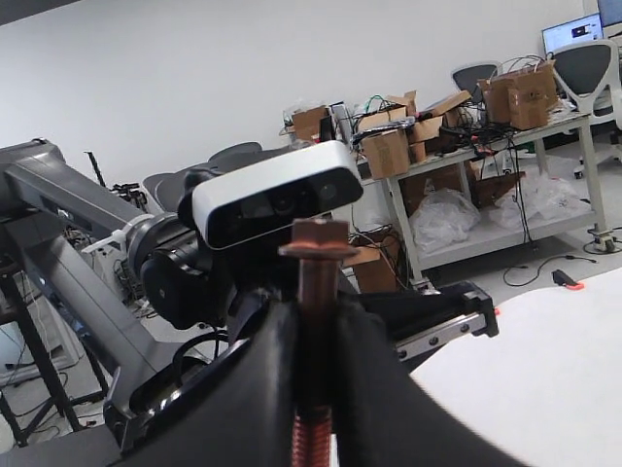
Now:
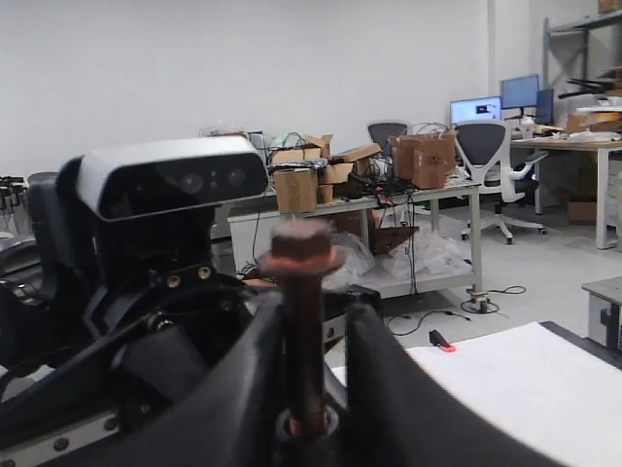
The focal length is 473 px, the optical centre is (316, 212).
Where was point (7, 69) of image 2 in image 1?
[108, 88]
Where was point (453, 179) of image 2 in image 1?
[557, 114]
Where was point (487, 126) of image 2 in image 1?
[589, 49]
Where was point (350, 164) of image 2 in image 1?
[439, 118]
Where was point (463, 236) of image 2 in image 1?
[576, 175]
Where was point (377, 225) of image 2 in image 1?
[478, 176]
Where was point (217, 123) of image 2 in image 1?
[298, 101]
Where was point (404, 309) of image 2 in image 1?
[520, 260]
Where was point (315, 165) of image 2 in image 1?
[402, 125]
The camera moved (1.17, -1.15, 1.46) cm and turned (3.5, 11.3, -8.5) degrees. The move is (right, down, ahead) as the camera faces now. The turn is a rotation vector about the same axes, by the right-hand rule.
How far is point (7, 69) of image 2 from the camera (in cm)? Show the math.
Match in image 1: (108, 88)
Lens distortion: small
With the camera's turn undone = (108, 88) rotated by (-3.5, -11.3, 8.5) degrees = (11, 67)
Shift in x = 11 - 7 = 4 px, too small to triangulate
Estimated depth ≈ 323.3 cm
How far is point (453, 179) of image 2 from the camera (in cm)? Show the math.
Match in image 1: (557, 114)
Lens distortion: small
With the camera's turn undone = (557, 114) rotated by (-3.5, -11.3, 8.5) degrees = (456, 177)
Shift in x = 456 - 453 = 3 px, too small to triangulate
Estimated depth ≈ 260.7 cm
